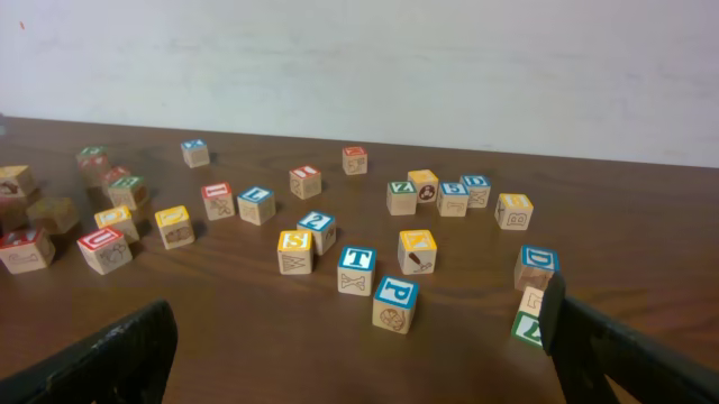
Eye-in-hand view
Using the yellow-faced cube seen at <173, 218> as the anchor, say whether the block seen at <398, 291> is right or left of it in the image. right
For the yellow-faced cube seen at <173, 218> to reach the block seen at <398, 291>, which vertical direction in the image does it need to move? down
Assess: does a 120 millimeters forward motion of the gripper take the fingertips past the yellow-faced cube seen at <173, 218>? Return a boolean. false
